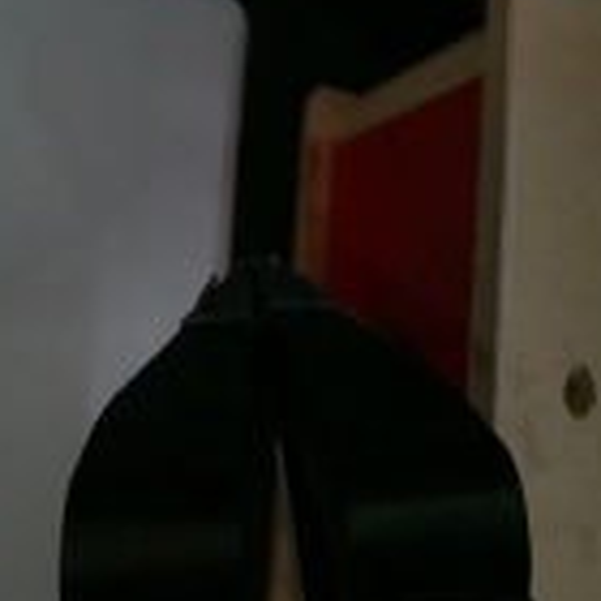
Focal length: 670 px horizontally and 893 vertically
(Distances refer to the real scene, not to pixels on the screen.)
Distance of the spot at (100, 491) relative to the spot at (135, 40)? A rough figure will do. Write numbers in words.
one hundred seventy-one millimetres
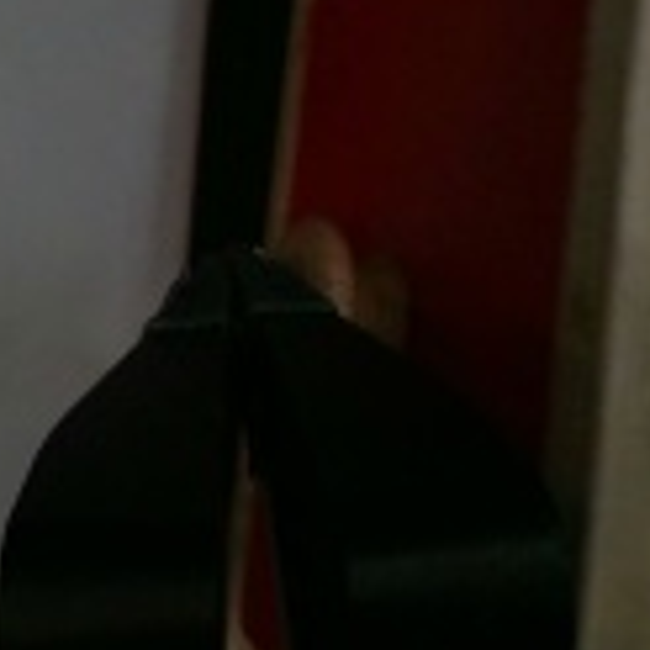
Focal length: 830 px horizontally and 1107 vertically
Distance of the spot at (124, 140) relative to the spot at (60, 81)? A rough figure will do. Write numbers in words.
eighteen millimetres
